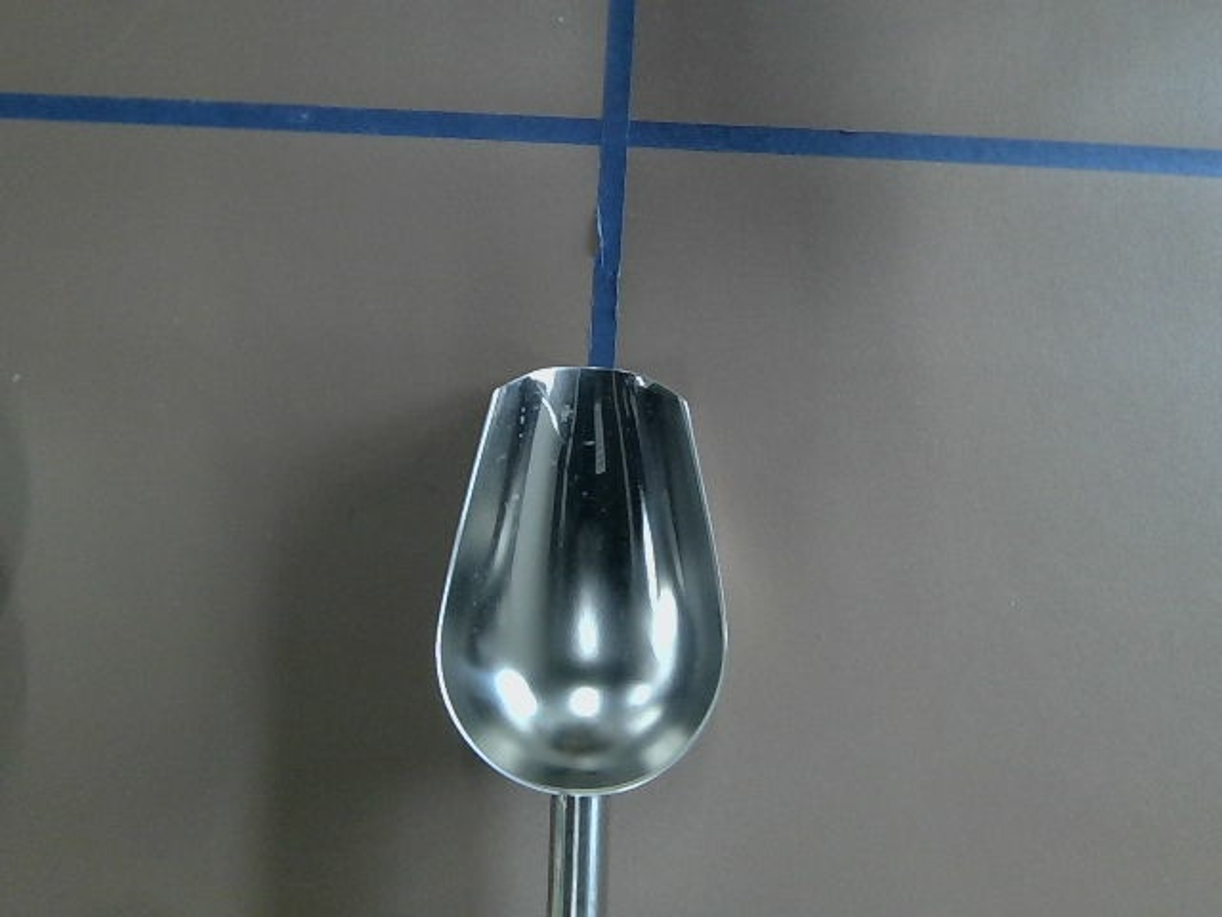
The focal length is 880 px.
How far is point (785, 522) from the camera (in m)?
0.335
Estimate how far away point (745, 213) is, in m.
0.334
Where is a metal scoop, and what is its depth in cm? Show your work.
Position in the image: (583, 619)
Opposite edges: (438, 642), (724, 642)
Size in pixels = 724 - 438 = 286 px
Physical size ≈ 9.9 cm
Depth = focal length · physical size / size in pixels = 880 · 9.9 / 286 = 30.5 cm
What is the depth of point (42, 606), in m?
0.338
